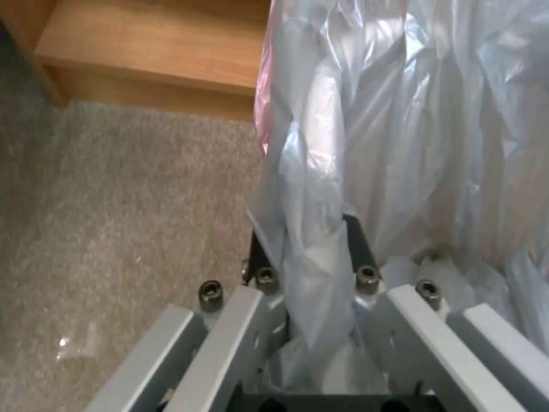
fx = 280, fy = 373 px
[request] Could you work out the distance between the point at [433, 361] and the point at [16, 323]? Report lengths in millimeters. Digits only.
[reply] 403
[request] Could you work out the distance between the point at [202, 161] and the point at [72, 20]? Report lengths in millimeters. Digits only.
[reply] 201
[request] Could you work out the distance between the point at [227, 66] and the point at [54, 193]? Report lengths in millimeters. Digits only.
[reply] 250
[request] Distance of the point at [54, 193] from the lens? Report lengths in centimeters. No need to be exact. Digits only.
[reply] 35
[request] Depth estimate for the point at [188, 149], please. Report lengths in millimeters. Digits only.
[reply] 387
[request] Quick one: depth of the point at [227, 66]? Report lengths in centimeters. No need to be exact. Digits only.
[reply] 35
